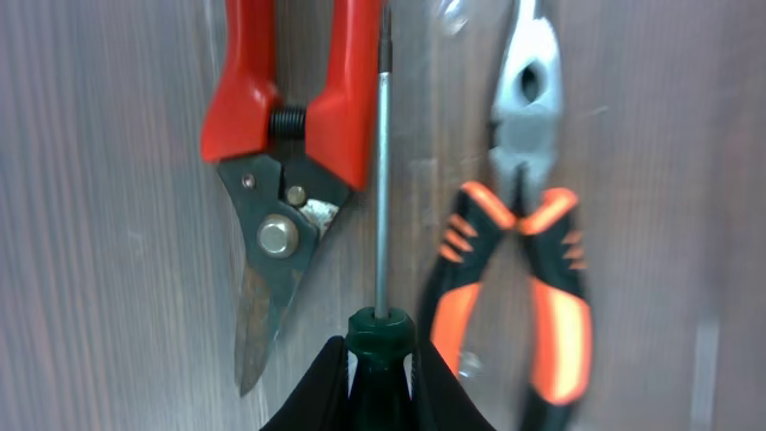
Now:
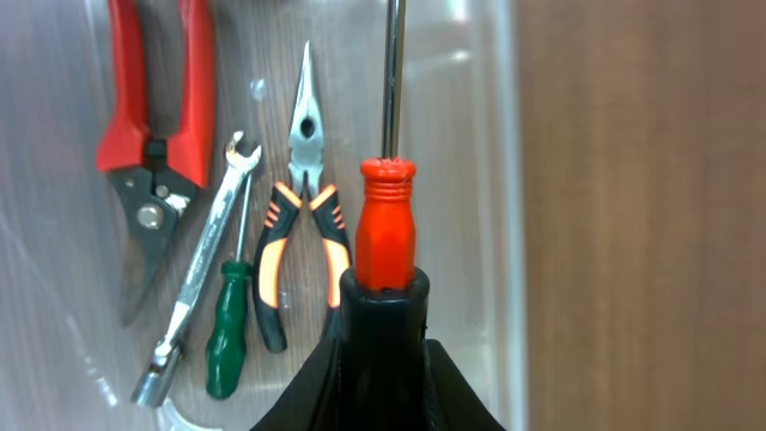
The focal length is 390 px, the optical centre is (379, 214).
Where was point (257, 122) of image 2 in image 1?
[448, 75]
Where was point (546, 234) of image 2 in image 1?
out of view
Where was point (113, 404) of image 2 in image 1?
out of view
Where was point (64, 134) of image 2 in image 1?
[162, 101]
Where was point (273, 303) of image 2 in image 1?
hidden
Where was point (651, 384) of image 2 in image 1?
out of view
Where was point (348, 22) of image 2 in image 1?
out of view
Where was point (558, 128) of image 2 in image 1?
out of view
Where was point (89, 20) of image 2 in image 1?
out of view
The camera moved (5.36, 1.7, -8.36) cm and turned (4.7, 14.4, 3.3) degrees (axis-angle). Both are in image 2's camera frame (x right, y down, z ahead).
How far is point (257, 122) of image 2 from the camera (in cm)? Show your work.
In image 1: (448, 75)
Lens distortion: small
With the camera's turn undone = (448, 75) rotated by (-4.7, -14.4, -3.3) degrees = (342, 111)
Parallax in x = 342 - 257 = 85 px
Pixels from centre = 342 - 379 = -37 px
Depth = (focal length * move right - pixels from centre * move ahead) / parallax = (390 * 5.36 - (-37) * (-8.36)) / 85 = (2090.4 - 309.32) / 85 = 1781.08 / 85 = 21.0 cm
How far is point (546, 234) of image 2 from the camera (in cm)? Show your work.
In image 1: out of view, so can't triangulate
Depth ≈ 25.6 cm
